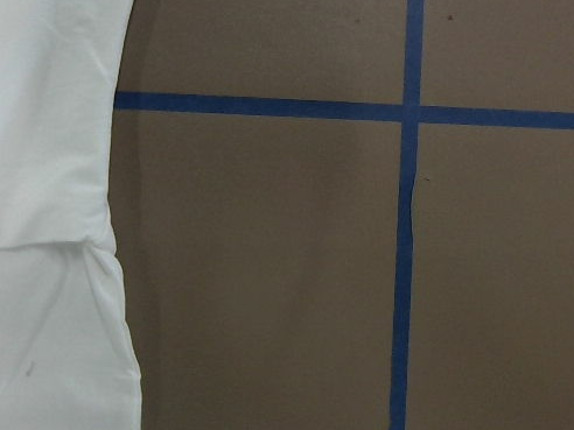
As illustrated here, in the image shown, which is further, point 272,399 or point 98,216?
point 272,399

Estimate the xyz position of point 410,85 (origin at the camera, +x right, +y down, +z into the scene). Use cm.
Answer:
(7.1, -7.5, 30.7)

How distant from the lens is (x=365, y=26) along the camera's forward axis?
1.000 ft

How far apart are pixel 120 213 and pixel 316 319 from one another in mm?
125

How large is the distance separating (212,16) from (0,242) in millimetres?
168

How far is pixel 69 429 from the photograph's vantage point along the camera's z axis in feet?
0.998

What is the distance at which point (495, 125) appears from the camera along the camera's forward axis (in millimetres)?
309

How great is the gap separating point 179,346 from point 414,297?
0.137 meters

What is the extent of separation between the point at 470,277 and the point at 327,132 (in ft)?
0.393

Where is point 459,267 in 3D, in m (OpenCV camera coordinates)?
(0.101, 0.031, 0.312)

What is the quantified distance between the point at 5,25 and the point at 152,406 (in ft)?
0.729

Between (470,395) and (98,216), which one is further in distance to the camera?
(470,395)

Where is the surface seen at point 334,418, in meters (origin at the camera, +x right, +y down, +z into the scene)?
(0.027, 0.117, 0.313)

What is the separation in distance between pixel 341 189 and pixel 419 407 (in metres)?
0.135

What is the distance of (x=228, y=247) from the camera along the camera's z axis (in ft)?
1.009

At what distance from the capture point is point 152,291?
1.007 ft

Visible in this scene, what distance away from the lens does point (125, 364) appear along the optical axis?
30.2cm

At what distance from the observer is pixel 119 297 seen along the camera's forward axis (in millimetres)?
295

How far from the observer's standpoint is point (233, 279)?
0.308 metres

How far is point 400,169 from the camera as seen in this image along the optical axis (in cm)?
30.9
